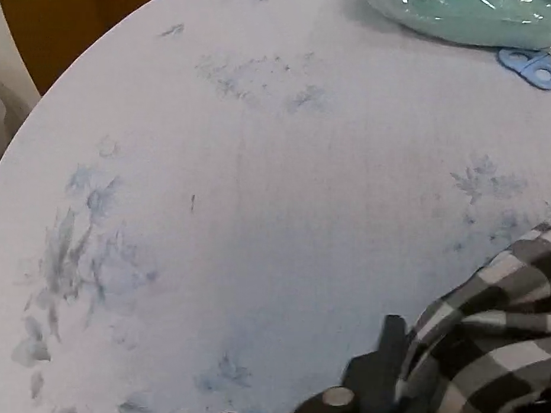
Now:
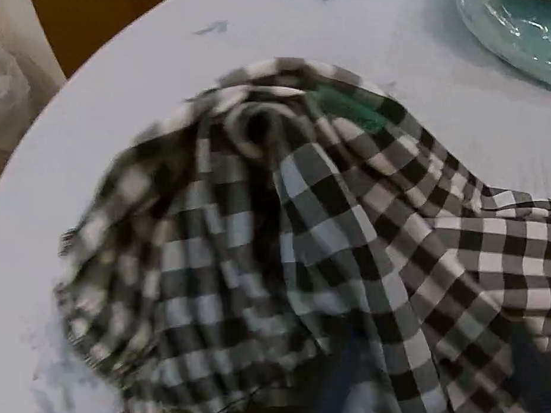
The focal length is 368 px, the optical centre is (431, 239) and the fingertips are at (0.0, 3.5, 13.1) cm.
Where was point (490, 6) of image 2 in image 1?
out of view
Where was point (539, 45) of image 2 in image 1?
[425, 7]
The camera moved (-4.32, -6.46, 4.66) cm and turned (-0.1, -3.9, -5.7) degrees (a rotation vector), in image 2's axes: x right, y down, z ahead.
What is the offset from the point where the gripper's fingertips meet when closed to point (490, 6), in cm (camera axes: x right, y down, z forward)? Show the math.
In image 1: out of view, so can't triangulate
Depth: about 22.2 cm
Right of the camera: about 4.2 cm
Down from the camera: about -16.6 cm
From the fingertips = (right, down, depth) - fingertips = (4.2, -16.6, 22.2) - (0.0, 3.5, 13.1) = (4.2, -20.1, 9.1) cm
If I closed now, would that point be between the fingertips? no
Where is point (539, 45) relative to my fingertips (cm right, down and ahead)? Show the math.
In image 1: (425, 7)
Lens distortion: too large to triangulate
Depth: about 23.2 cm
Right of the camera: about 7.8 cm
Down from the camera: about -14.1 cm
From the fingertips = (right, down, depth) - fingertips = (7.8, -14.1, 23.2) - (0.0, 3.5, 13.1) = (7.8, -17.6, 10.1) cm
If I closed now, would that point be between the fingertips? no
